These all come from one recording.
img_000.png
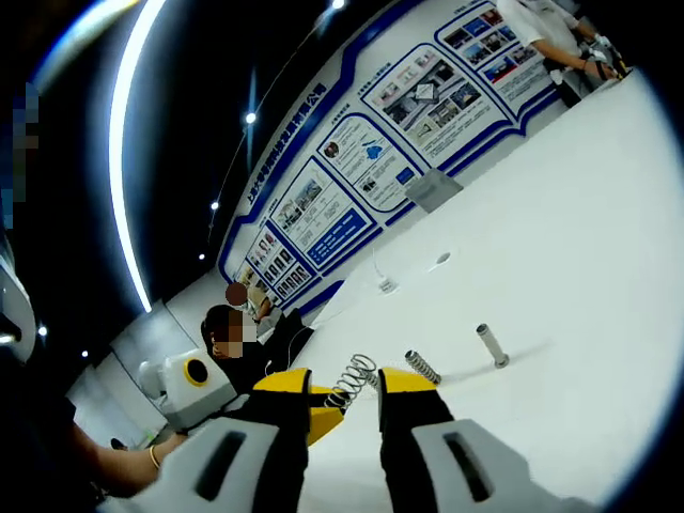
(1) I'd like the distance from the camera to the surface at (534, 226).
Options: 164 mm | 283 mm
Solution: 283 mm
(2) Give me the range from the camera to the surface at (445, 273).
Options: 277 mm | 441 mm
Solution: 441 mm
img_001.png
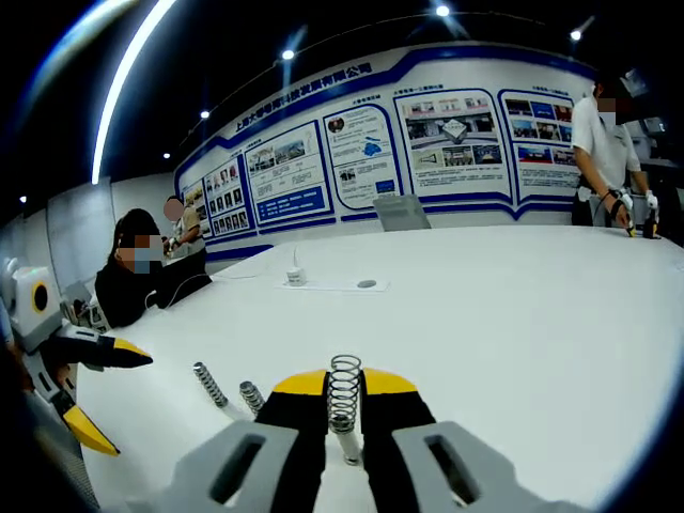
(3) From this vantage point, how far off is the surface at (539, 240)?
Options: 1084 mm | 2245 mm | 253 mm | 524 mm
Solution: 524 mm
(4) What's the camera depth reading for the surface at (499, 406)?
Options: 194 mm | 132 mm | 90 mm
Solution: 132 mm
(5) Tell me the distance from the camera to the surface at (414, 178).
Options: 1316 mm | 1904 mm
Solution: 1904 mm
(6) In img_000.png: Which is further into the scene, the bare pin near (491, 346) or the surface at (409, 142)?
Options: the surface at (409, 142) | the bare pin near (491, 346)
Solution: the surface at (409, 142)
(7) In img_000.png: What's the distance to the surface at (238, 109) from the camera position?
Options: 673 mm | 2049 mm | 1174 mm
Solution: 2049 mm
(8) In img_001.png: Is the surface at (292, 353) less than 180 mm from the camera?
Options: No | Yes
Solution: No
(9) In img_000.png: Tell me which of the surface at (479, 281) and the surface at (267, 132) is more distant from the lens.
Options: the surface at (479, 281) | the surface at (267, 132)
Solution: the surface at (267, 132)
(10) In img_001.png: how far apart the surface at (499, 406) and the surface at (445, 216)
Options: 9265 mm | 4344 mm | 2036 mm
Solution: 2036 mm
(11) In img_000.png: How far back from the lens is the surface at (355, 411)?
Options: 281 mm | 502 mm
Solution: 281 mm
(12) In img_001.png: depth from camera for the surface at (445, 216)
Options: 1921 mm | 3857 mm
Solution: 1921 mm
